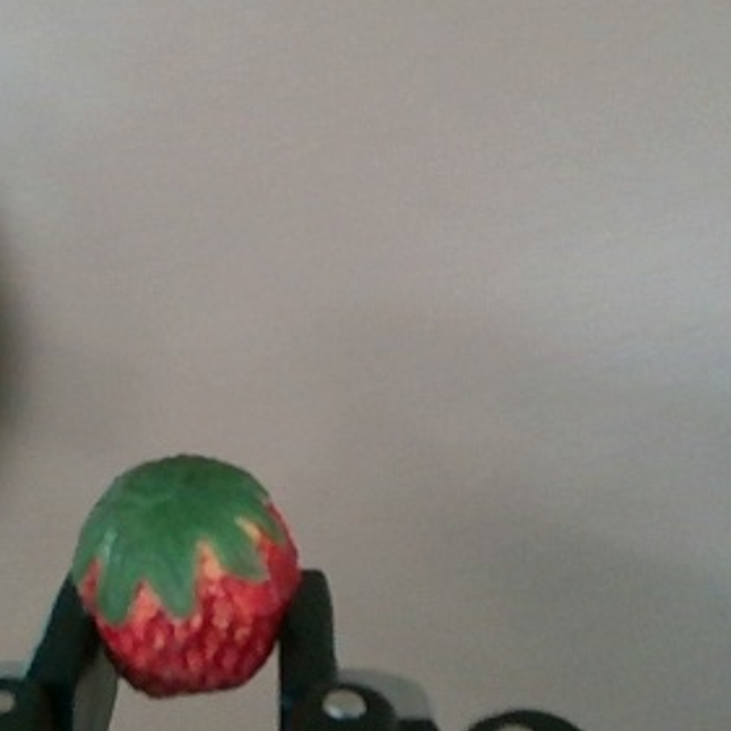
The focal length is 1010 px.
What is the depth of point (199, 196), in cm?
29.0
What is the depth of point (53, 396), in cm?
29.4
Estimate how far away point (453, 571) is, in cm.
29.7
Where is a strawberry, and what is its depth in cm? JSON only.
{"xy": [183, 571], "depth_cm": 13.4}
